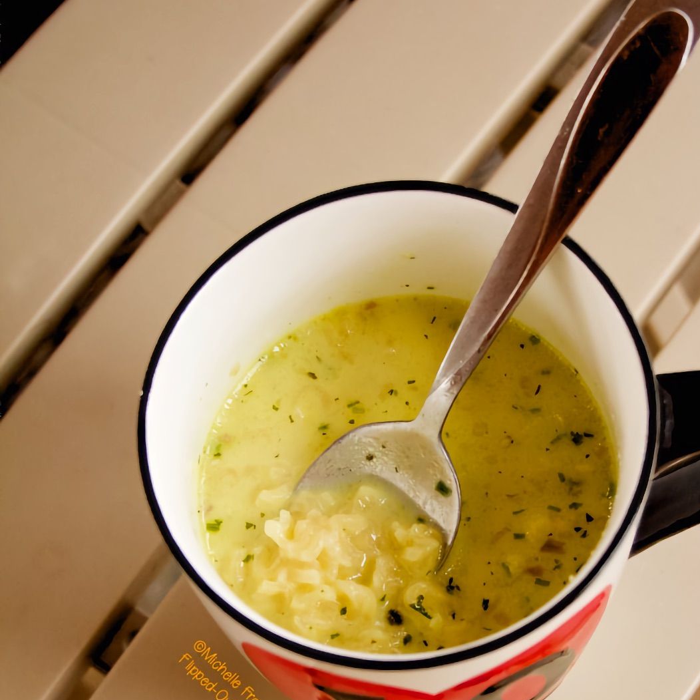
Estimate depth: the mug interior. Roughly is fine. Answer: It's about 330 millimeters away.
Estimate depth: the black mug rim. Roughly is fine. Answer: It's about 266 millimeters away.
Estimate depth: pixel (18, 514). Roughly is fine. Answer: It's about 357 millimeters away.
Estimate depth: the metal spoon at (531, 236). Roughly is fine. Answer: It's about 293 millimeters away.
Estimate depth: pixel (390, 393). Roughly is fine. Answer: It's about 331 millimeters away.
